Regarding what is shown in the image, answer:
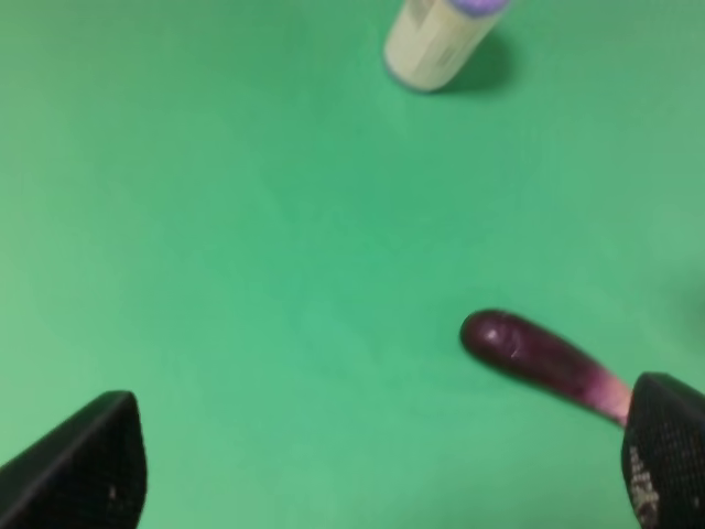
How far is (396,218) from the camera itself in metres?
0.510

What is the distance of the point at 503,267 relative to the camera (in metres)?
0.519

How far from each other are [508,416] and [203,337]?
22.3cm

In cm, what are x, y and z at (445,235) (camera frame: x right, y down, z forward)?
(7.2, -2.0, 51.5)

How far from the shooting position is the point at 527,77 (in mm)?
579

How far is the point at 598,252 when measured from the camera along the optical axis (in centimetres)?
54.2

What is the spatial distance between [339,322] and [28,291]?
203 millimetres

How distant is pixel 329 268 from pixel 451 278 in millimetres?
94

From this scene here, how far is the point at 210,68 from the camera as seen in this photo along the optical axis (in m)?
0.509

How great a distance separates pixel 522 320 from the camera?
18.62 inches

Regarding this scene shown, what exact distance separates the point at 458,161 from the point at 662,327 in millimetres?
208

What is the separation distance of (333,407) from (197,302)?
116mm

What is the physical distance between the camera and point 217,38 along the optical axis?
51.9 centimetres

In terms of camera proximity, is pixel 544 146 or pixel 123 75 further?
pixel 544 146

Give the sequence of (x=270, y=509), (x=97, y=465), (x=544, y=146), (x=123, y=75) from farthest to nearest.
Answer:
(x=544, y=146), (x=123, y=75), (x=270, y=509), (x=97, y=465)

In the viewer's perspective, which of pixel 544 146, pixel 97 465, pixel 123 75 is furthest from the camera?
pixel 544 146

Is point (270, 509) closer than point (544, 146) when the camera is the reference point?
Yes

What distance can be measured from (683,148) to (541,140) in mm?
137

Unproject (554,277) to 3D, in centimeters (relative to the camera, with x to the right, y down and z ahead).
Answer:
(15.9, 1.2, 52.7)

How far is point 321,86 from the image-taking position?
528 mm

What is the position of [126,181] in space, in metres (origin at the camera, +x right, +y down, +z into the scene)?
(-0.156, -0.055, 0.467)

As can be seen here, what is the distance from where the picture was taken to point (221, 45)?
51.7cm

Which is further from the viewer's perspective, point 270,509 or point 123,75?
point 123,75
